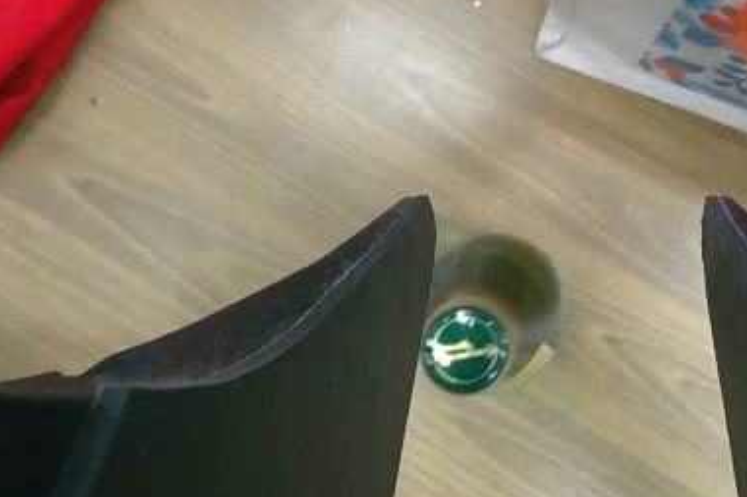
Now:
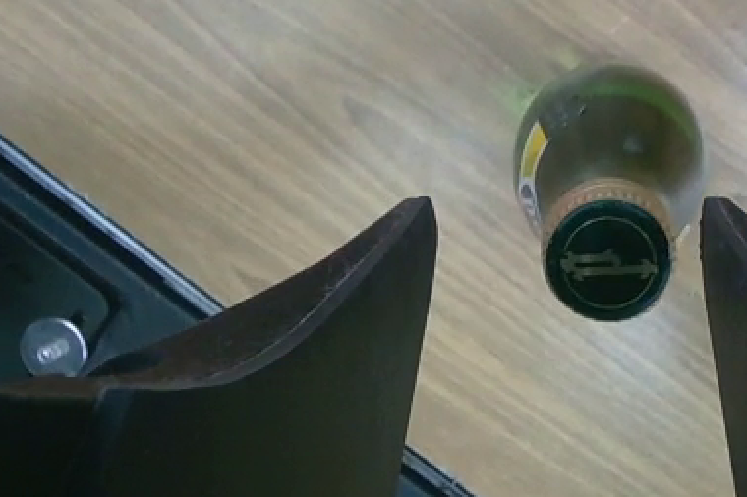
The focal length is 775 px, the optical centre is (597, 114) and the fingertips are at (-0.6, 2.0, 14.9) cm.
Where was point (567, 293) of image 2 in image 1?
[437, 377]
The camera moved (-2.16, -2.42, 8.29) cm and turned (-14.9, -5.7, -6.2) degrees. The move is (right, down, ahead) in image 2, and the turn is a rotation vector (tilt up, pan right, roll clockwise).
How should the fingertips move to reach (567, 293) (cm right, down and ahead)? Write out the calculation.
In image 1: (437, 377)
Lens distortion: small
With the camera's turn undone = (437, 377) rotated by (14.9, 5.7, 6.2) degrees = (507, 151)
Disparity in y = 151 - 293 = -142 px
Pixels from centre = 151 - 114 = 37 px
Depth = (focal length × move down - pixels from centre × move ahead) / disparity = (775 × (-2.42) - 37 × 8.29) / (-142) = (-1875.5 - 306.73) / (-142) = -2182.23 / (-142) = 15.4 cm
Right of the camera = (x - centre x) × depth / focal length = (567 - 597) × 15.4 / 775 = -0.6 cm
Down from the camera = (y - centre y) × depth / focal length = (293 - 114) × 15.4 / 775 = 3.6 cm
From the fingertips = (right, down, depth) - fingertips = (-0.6, 3.6, 15.4) - (-0.6, 2.0, 14.9) = (0.0, 1.6, 0.5) cm
Would closing now pinch that exact spot? maybe
